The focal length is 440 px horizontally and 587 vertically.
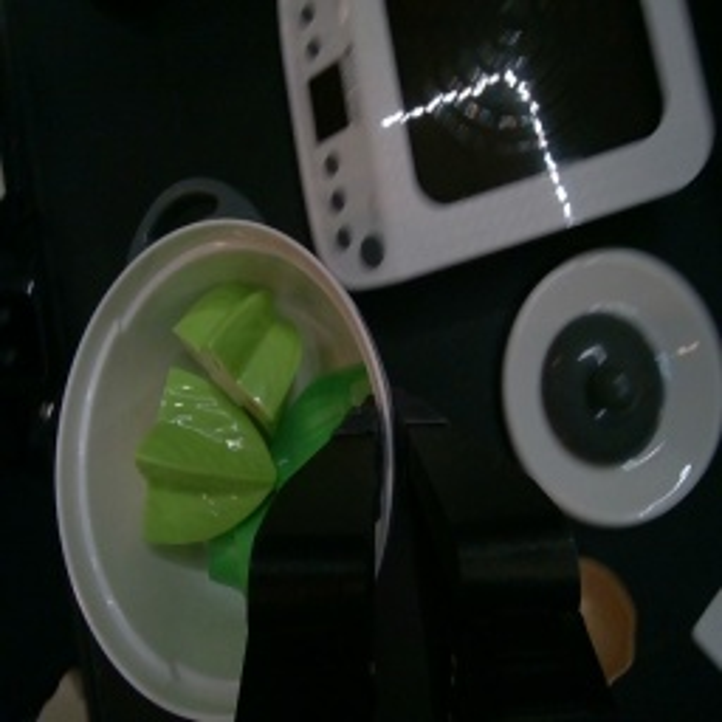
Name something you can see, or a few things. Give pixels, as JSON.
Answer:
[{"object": "pot", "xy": [105, 497]}, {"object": "white lid", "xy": [627, 353]}, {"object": "stove", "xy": [494, 128]}]

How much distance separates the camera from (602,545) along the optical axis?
0.645ft
